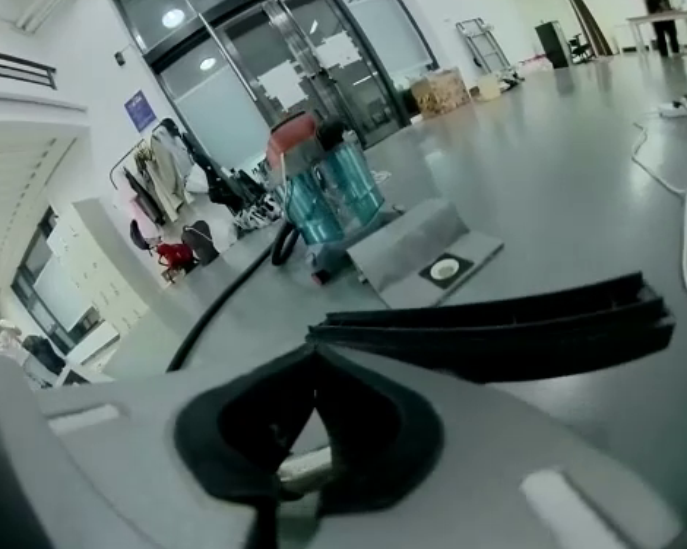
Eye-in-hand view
The distance between the camera and the point at column 494, row 221 comes out to 1.7 ft.
The direct distance between the clothes rack at column 154, row 174 and the point at column 183, row 231 works out to 2.3 ft.
From where the picture was taken, the clothes rack at column 154, row 174 is about 5.3 ft away.
The nearer to the camera, of the point at column 126, row 200 and the point at column 310, row 67, is the point at column 126, row 200.
Measured from the camera, the point at column 183, row 231 is 6.1 ft away.
The distance separating the point at column 310, row 67 and the point at column 126, row 200 is roughly 9.1 ft.
The camera sees the point at column 420, row 298 at a depth of 1.5 ft.
